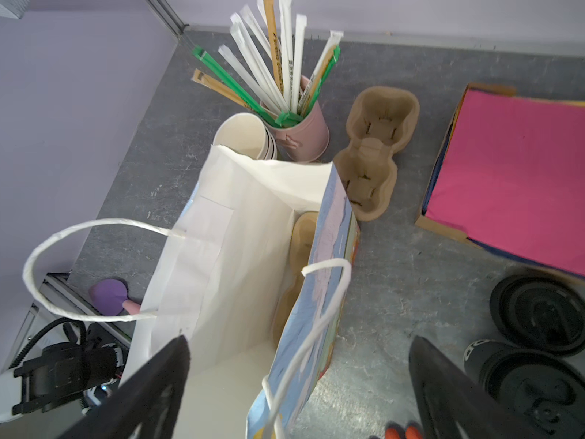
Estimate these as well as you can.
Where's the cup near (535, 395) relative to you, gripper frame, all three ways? Right by 21.5 centimetres, down by 15.0 centimetres and forward by 6.4 centimetres.
